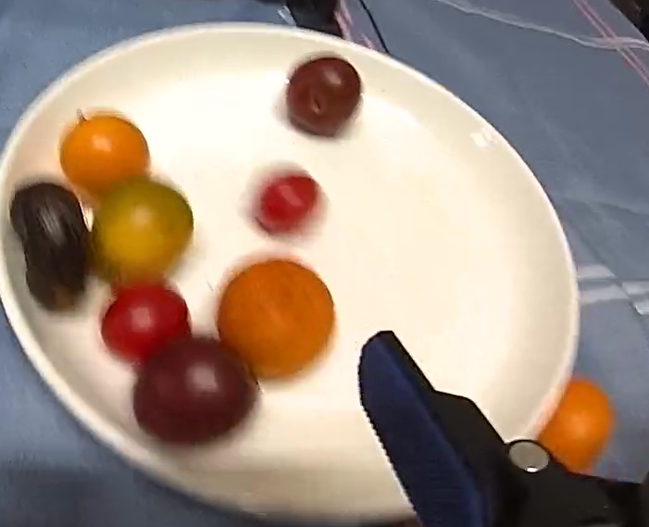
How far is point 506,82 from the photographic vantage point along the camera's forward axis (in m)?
0.416

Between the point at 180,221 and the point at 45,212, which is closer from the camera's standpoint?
the point at 45,212

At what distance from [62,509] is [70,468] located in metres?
0.015

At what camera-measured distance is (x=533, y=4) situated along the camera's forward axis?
1.776 feet

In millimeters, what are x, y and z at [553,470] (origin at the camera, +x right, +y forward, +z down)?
(38, 81, 33)

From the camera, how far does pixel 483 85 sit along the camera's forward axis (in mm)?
403

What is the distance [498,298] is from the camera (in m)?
0.261

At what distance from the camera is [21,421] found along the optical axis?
0.562 ft

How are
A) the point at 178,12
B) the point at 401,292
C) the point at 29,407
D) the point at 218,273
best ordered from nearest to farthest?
the point at 29,407 < the point at 218,273 < the point at 401,292 < the point at 178,12

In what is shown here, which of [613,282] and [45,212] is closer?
[45,212]

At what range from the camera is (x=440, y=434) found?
0.090 metres

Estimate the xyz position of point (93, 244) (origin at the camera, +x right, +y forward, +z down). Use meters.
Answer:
(-0.083, 0.193, -0.006)

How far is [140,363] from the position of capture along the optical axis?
0.180 metres

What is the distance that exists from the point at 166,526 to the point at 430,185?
0.687 ft

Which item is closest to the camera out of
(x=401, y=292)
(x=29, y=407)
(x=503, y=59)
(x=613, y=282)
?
(x=29, y=407)

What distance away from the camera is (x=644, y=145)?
1.408 ft

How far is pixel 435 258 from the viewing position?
27.2 cm

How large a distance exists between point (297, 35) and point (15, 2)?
186 mm

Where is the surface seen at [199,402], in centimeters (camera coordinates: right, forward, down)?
(-3.4, 15.8, 4.0)

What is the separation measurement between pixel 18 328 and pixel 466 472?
0.140 metres

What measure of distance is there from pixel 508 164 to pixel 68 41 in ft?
0.857

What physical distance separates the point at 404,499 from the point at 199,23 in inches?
12.17

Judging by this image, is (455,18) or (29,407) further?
(455,18)
